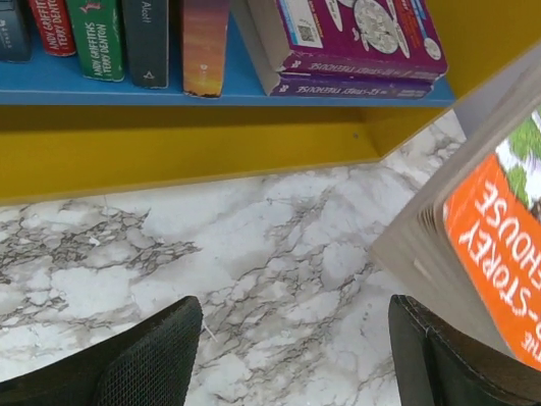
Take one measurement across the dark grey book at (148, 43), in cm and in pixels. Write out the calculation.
Actual span ~ 2.2 cm
Edge pixels: (125, 43), (167, 43)
Span in pixels = 167 - 125 = 42 px
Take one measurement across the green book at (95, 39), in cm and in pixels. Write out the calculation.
Actual span ~ 2.3 cm
Edge pixels: (75, 41), (120, 38)
Span in pixels = sqrt((120 - 75)**2 + (41 - 38)**2) = 45 px
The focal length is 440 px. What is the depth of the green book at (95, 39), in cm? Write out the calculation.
Depth = focal length * actual span / span in pixels = 440 * 2.3 / 45 = 22.5 cm
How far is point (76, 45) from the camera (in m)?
0.23
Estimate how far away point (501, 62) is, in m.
0.46
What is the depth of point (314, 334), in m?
0.46
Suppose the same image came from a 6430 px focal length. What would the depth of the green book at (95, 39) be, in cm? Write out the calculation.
Depth = focal length * actual span / span in pixels = 6430 * 2.3 / 45 = 328.6 cm
